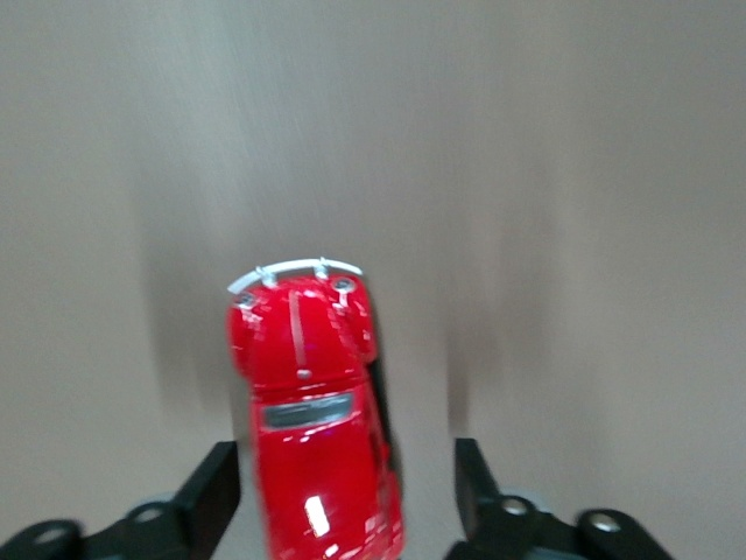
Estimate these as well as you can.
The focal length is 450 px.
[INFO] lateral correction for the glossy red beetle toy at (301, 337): left
